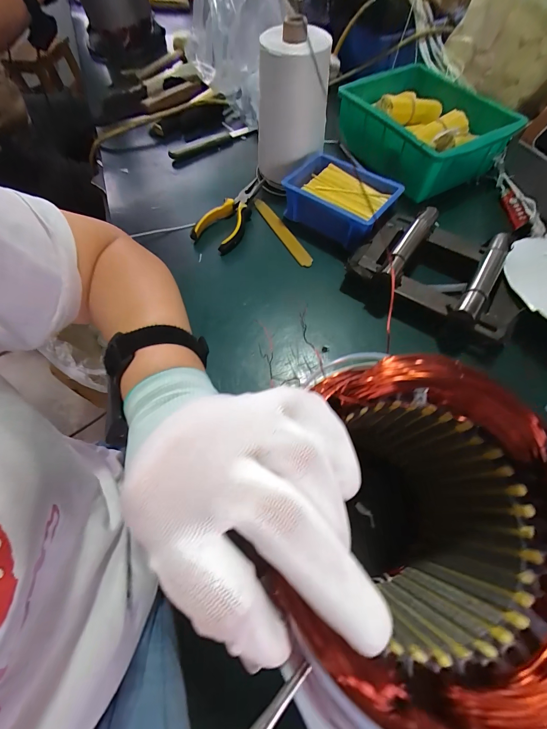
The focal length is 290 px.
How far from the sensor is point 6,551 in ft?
0.548

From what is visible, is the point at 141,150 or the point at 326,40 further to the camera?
the point at 141,150

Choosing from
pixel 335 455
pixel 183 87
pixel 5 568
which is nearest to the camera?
pixel 335 455

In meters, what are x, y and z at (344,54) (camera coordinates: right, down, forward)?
(0.137, -0.594, 0.555)

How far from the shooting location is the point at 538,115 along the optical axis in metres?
0.418

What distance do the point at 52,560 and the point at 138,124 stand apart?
709mm

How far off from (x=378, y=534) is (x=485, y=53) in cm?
77.9

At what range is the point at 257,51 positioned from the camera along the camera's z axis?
0.418 meters

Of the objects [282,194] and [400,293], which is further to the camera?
[282,194]

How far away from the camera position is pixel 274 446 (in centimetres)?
10.7

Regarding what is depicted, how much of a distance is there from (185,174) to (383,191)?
0.334 metres

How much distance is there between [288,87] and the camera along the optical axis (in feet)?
1.406

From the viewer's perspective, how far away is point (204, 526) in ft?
0.321

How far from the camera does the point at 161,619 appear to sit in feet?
1.283

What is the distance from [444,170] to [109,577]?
0.661 meters

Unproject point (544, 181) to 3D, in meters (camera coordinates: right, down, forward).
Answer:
(0.394, -0.265, 0.420)

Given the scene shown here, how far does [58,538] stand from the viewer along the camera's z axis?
229 millimetres

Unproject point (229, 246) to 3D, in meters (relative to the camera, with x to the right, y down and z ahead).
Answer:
(-0.064, -0.171, 0.418)

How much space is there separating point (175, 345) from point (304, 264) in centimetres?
25.0

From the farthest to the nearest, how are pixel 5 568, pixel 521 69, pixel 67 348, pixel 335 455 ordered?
1. pixel 67 348
2. pixel 521 69
3. pixel 5 568
4. pixel 335 455

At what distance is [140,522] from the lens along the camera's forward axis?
10.3cm

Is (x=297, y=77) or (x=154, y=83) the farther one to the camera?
(x=154, y=83)

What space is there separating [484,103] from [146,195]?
0.544 meters
